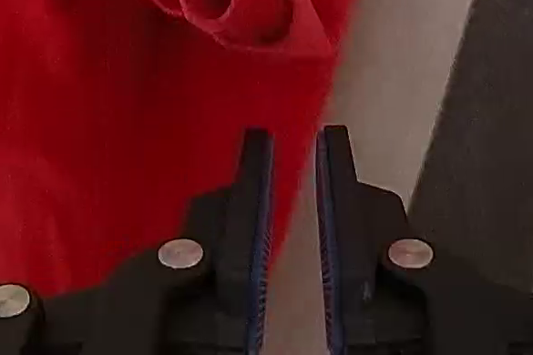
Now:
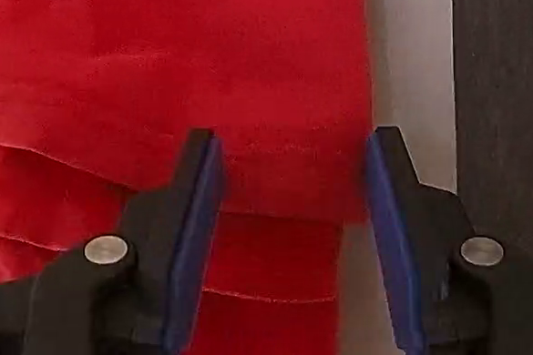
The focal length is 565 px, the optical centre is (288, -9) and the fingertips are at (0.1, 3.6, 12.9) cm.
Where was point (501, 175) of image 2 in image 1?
[468, 166]
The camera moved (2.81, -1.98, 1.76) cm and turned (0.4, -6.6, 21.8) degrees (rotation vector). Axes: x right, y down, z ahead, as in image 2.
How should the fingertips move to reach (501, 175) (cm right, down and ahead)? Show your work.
Match in image 1: (468, 166)
Lens distortion: too large to triangulate
Estimated depth ~ 11.4 cm
Right of the camera ~ 4.7 cm
Down from the camera ~ 4.1 cm
From the fingertips = (right, down, depth) - fingertips = (4.7, 4.1, 11.4) - (0.1, 3.6, 12.9) = (4.6, 0.5, -1.5) cm
Would closing now pinch that exact spot? maybe
